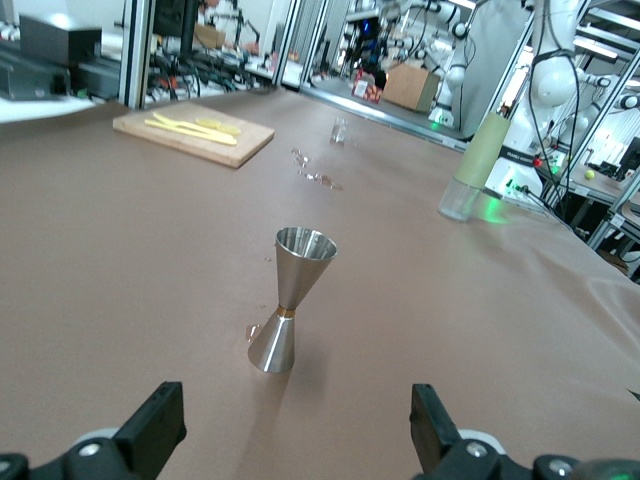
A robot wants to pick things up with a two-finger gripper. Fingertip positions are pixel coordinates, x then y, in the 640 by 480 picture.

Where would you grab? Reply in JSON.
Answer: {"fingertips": [[253, 261], [337, 288]]}

